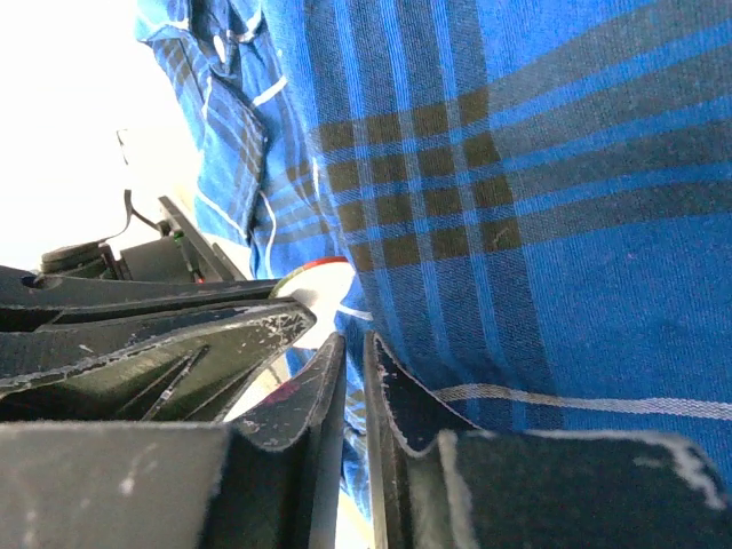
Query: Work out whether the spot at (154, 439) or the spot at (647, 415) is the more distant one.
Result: From the camera's viewpoint, the farther of the spot at (154, 439) and the spot at (647, 415) is the spot at (647, 415).
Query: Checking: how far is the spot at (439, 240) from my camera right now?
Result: The distance between the lens and the spot at (439, 240) is 10.8 cm.
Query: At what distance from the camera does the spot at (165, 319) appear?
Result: The spot at (165, 319) sits 13.5 cm from the camera.
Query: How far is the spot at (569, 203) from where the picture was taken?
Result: The camera is separated from the spot at (569, 203) by 8.9 cm.
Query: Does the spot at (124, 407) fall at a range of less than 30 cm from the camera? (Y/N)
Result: Y
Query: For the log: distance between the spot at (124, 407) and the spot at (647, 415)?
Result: The spot at (647, 415) lies at a distance from the spot at (124, 407) of about 13.9 cm.
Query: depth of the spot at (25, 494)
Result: The spot at (25, 494) sits 3.1 cm from the camera.
